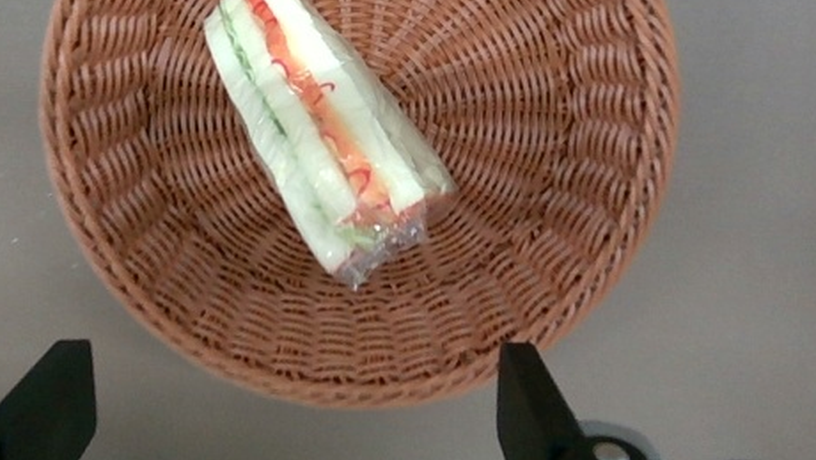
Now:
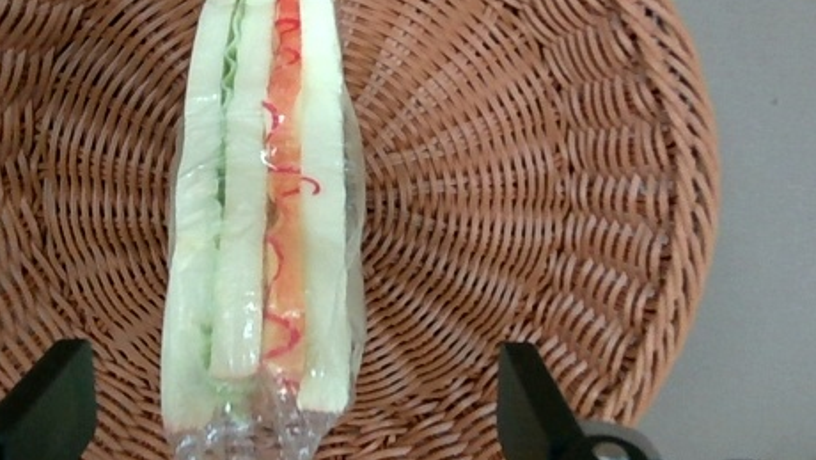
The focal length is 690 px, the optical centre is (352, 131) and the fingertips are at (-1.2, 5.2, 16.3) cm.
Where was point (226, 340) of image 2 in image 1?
[329, 201]
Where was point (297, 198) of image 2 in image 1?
[323, 99]
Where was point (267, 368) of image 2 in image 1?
[362, 201]
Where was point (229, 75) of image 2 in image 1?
[244, 61]
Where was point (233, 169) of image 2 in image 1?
[278, 110]
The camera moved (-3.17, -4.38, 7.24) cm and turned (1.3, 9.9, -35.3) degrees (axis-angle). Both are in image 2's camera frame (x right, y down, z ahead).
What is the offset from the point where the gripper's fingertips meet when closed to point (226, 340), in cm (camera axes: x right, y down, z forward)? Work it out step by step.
Match in image 1: (329, 201)
Lens distortion: small
Corrected for the turn = (329, 201) rotated by (-1.3, -9.9, 35.3) degrees = (173, 155)
Shift in y = 155 - 340 = -185 px
Pixels from centre = 155 - 131 = 24 px
Depth = (focal length * move down - pixels from centre * move ahead) / shift = (690 * (-4.38) - 24 * 7.24) / (-185) = (-3022.2 - 173.76) / (-185) = -3195.96 / (-185) = 17.3 cm
Right of the camera = (x - centre x) * depth / focal length = (226 - 352) * 17.3 / 690 = -3.2 cm
Down from the camera = (y - centre y) * depth / focal length = (340 - 131) * 17.3 / 690 = 5.2 cm
From the fingertips = (right, down, depth) - fingertips = (-3.2, 5.2, 17.3) - (-1.2, 5.2, 16.3) = (-2.0, 0.0, 1.0) cm
Would closing now pinch that exact spot? maybe
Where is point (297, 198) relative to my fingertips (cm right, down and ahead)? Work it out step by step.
Match in image 1: (323, 99)
Lens distortion: small
Corrected for the turn = (323, 99) rotated by (-1.3, -9.9, 35.3) degrees = (229, 66)
Shift in y = 66 - 198 = -132 px
Pixels from centre = 66 - 131 = -65 px
Depth = (focal length * move down - pixels from centre * move ahead) / shift = (690 * (-4.38) - (-65) * 7.24) / (-132) = (-3022.2 - (-470.6)) / (-132) = -2551.6 / (-132) = 19.3 cm
Right of the camera = (x - centre x) * depth / focal length = (297 - 352) * 19.3 / 690 = -1.5 cm
Down from the camera = (y - centre y) * depth / focal length = (198 - 131) * 19.3 / 690 = 1.9 cm
From the fingertips = (right, down, depth) - fingertips = (-1.5, 1.9, 19.3) - (-1.2, 5.2, 16.3) = (-0.3, -3.3, 3.0) cm
Would closing now pinch that exact spot? no
